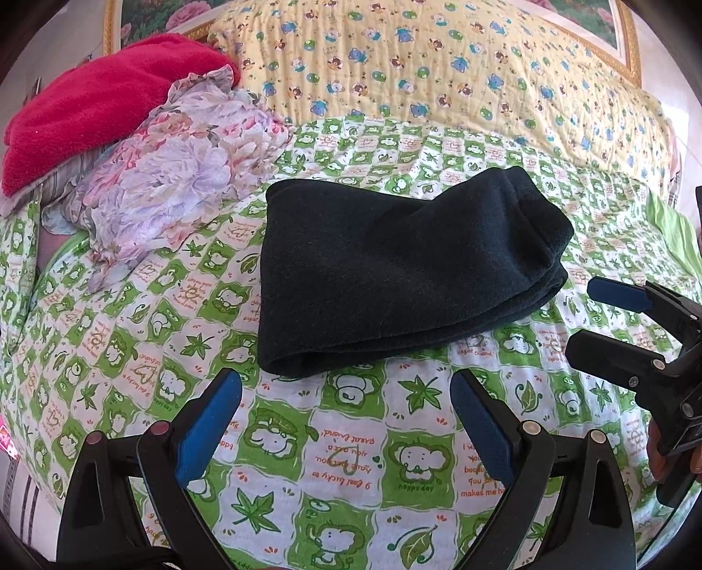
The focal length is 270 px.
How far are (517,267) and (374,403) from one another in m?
0.135

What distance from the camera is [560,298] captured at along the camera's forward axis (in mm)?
209

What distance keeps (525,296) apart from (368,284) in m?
0.121

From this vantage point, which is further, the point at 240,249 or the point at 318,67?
the point at 318,67

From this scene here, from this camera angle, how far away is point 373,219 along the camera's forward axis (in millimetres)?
202

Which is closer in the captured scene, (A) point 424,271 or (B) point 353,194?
(A) point 424,271

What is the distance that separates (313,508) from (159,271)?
264 millimetres

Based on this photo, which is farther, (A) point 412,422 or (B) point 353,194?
(B) point 353,194

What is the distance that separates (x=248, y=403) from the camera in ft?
0.497

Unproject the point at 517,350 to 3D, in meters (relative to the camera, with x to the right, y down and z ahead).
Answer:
(0.133, 0.044, 0.175)

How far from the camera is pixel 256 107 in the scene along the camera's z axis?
0.410 m

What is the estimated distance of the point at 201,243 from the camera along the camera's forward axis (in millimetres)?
272

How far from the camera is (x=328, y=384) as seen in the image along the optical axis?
0.536 feet

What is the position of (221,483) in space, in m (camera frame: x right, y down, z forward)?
(-0.069, 0.105, 0.110)

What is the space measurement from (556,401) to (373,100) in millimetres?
577

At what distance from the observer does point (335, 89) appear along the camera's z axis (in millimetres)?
436

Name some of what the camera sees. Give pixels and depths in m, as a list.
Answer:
- folded pants (395, 271): 0.161 m
- sheet (306, 459): 0.126 m

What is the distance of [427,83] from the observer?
40.1 centimetres
